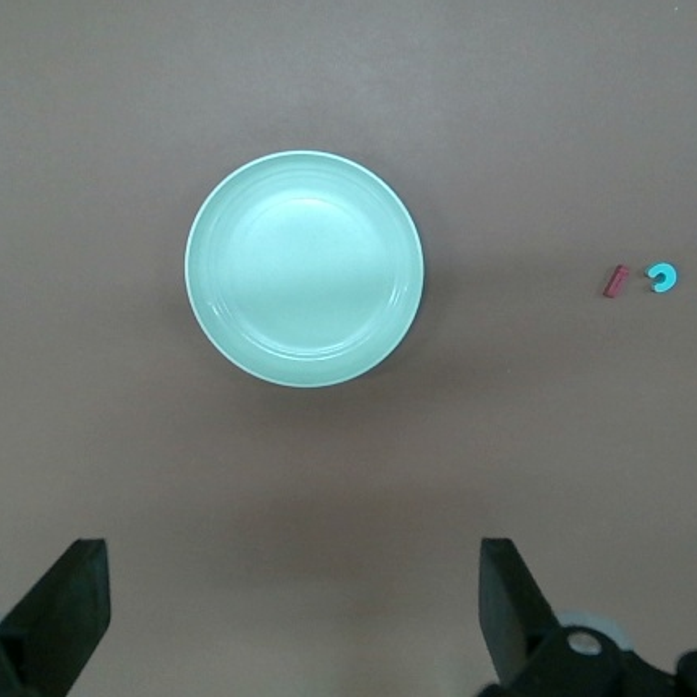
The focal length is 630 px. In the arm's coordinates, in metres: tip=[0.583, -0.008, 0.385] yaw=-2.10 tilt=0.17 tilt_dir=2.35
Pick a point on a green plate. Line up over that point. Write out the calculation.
Green plate: pixel (303, 269)
Going straight down, the gripper lands at: (343, 272)
Gap right in the image ~ -0.034 m
Gap up in the image ~ 0.002 m
Image right, in the arm's axes = (cos(yaw), sin(yaw)) = (cos(-2.10), sin(-2.10)) = (-0.505, -0.863)
Image up, in the arm's axes = (-sin(yaw), cos(yaw)) = (0.863, -0.505)
Move = gap right * image right + gap up * image up = -0.034 * (-0.505, -0.863) + 0.002 * (0.863, -0.505) = (0.019, 0.028) m
Target = tip + move = (0.583, -0.008) + (0.019, 0.028) = (0.602, 0.020) m
Distance to move = sqrt(0.019**2 + 0.028**2) = 0.034 m
Lined up before the move (within 0.02 m)? 0.034 >= 0.02, so no
